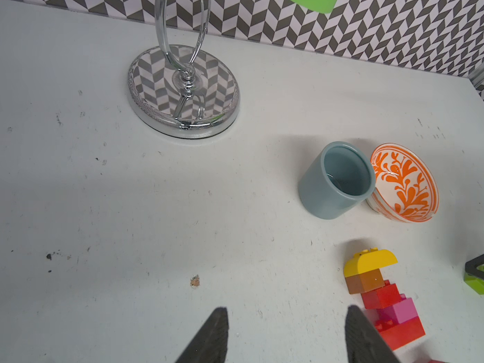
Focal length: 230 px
am i left of the blue-grey cup located at column 343, row 175
yes
How far must the end effector move forward until its tips are level with the orange-patterned bowl located at column 404, row 198? A rough figure will do. Reply in plain English.
The orange-patterned bowl located at column 404, row 198 is 10 inches ahead.
Determine the axial distance between the fingertips and the blue-grey cup located at column 343, row 175. A rough figure will do. Reply in plain English.
Still 9 inches.
I'm aiming for the orange-patterned bowl located at column 404, row 198: left or right from here? Reply in plain English.
Confirmed: right.
